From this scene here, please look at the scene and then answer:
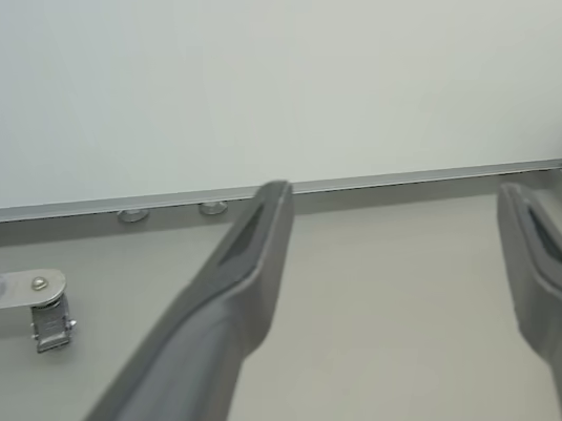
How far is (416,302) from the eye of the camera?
61.0 cm

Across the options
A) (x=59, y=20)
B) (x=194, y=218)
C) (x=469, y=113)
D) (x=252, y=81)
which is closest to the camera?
(x=59, y=20)

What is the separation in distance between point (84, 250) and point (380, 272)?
0.360m

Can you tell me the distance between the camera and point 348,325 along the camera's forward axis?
591 millimetres

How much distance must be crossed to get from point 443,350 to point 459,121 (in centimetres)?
28.8

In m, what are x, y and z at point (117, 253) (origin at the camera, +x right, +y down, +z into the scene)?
(-0.192, 0.050, 0.669)

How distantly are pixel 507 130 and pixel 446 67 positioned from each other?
15.2 centimetres

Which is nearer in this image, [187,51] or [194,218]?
[187,51]

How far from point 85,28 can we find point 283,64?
18.7cm

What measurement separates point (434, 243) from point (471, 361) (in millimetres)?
179

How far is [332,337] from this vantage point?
580 millimetres

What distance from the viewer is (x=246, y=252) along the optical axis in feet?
0.317

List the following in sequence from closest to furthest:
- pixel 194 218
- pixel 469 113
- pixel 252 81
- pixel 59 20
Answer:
pixel 59 20 < pixel 252 81 < pixel 469 113 < pixel 194 218

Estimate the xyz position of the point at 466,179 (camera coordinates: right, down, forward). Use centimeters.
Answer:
(29.4, -4.9, 78.1)

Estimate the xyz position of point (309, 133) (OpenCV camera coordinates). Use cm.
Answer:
(3.5, -9.2, 61.8)

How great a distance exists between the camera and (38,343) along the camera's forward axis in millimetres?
538

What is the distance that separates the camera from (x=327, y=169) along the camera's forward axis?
65.9cm

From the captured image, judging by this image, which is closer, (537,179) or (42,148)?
(42,148)

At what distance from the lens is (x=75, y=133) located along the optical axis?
1.858 ft

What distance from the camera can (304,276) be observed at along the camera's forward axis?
0.641 m

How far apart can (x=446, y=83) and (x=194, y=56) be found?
0.294 meters

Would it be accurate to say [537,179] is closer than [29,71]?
No

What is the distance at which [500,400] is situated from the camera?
1.708 ft
